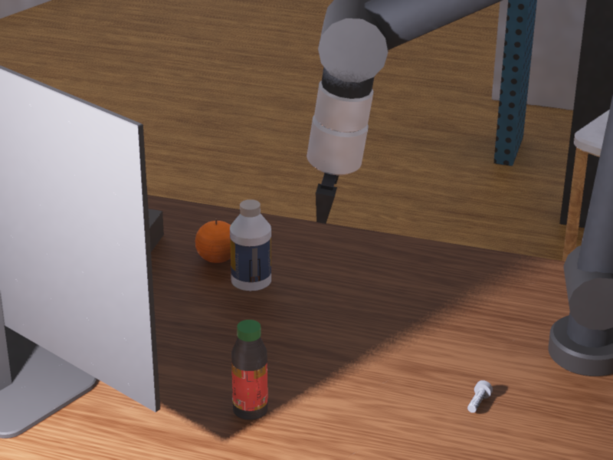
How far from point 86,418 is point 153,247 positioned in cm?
42.5

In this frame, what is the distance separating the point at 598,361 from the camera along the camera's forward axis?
5.923 feet

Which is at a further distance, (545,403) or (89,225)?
(545,403)

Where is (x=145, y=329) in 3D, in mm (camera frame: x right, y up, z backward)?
(-184, -114, -1528)

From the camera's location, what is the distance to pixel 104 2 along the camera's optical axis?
16.452 ft

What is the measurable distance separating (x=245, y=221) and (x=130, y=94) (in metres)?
2.445

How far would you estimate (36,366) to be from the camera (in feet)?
5.962

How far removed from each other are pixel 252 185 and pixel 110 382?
219.6 centimetres

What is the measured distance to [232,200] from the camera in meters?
3.721

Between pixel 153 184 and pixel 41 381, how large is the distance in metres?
2.039

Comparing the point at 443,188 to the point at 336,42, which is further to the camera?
the point at 443,188

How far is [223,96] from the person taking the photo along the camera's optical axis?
169.69 inches

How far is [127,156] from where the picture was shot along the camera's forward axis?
142.2cm

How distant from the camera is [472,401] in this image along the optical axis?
174.8 centimetres

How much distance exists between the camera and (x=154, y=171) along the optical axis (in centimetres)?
386.5

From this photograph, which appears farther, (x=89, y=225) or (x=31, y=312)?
(x=31, y=312)

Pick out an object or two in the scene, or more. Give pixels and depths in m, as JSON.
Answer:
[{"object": "bolt", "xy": [480, 394], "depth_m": 1.761}]

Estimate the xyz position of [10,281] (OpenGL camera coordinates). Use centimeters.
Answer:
(-37.4, -6.5, -168.3)
